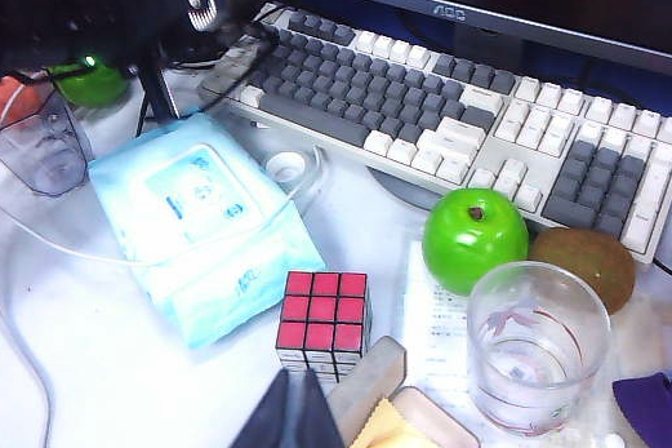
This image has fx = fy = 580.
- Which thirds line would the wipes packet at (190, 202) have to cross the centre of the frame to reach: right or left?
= right
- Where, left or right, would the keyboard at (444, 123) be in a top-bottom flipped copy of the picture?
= right
